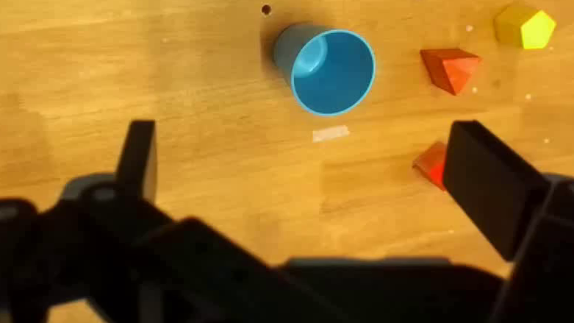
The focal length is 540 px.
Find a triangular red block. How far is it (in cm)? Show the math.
Location: (451, 70)
Endpoints: (419, 51), (471, 78)
Span in the image = sqrt((471 - 419)^2 + (78 - 51)^2) = 59 px
True span ≈ 5.6 cm
Distance = focal length * true span / span in the image = 540 * 5.6 / 59 = 51.3 cm
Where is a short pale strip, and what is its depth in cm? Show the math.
Location: (330, 134)
Endpoints: (312, 137), (348, 130)
Span in the image = sqrt((348 - 312)^2 + (137 - 130)^2) = 37 px
True span ≈ 3.9 cm
Distance = focal length * true span / span in the image = 540 * 3.9 / 37 = 56.9 cm
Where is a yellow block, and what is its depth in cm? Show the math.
Location: (525, 27)
Endpoints: (518, 49), (529, 6)
Span in the image = sqrt((529 - 518)^2 + (49 - 6)^2) = 44 px
True span ≈ 4.3 cm
Distance = focal length * true span / span in the image = 540 * 4.3 / 44 = 52.8 cm
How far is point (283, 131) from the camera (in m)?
0.555
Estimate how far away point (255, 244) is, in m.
0.590
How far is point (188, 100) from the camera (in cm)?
52.6
